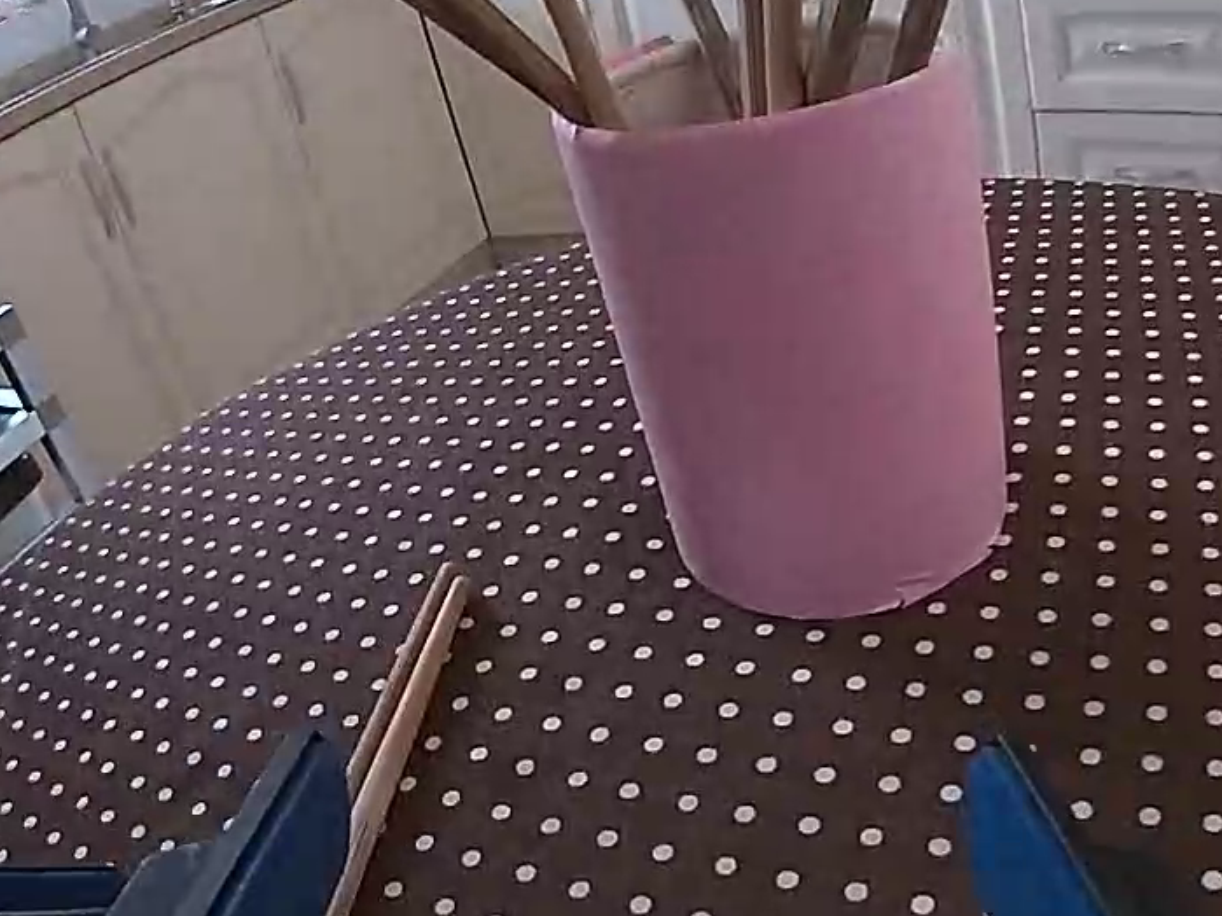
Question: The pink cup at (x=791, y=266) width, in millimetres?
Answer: 71 millimetres

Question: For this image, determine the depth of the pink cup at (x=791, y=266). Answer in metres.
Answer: 0.177 metres

